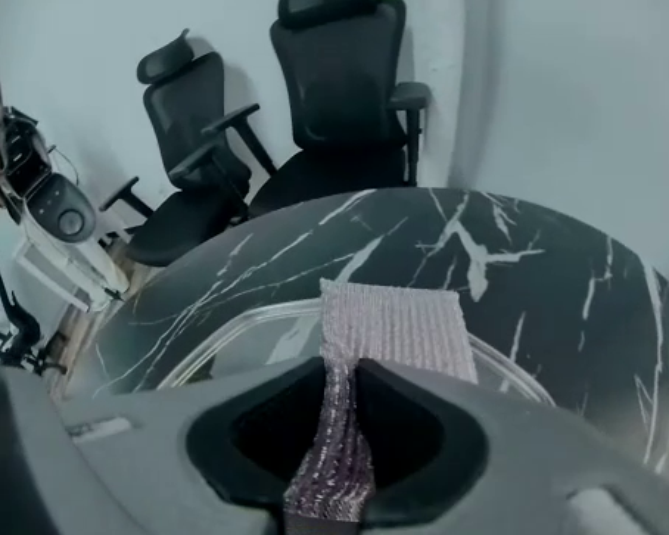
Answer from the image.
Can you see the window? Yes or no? no
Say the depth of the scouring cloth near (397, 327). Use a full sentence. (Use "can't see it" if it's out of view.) From the lens, the scouring cloth near (397, 327) is about 0.117 m away.
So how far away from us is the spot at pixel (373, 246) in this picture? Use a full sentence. The camera is separated from the spot at pixel (373, 246) by 0.211 m.
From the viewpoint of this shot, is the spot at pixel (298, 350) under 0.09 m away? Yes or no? no
